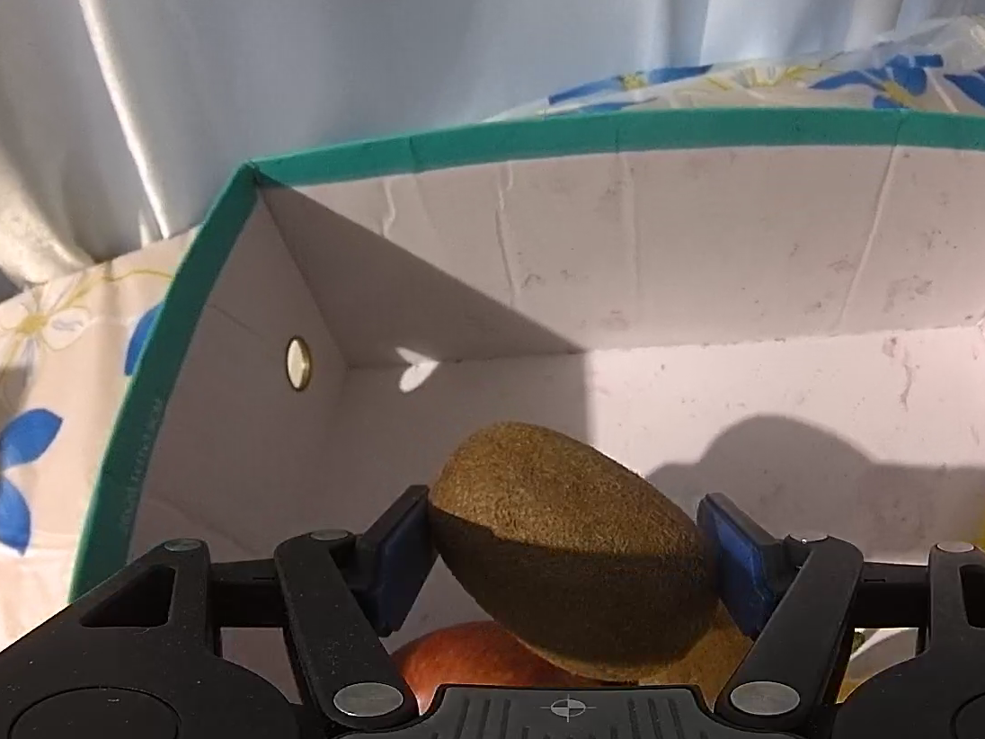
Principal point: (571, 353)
xyz of the brown kiwi relative to the camera, in centimeters, axes x right, y up, z backward.
=> (0.2, -3.6, -11.8)
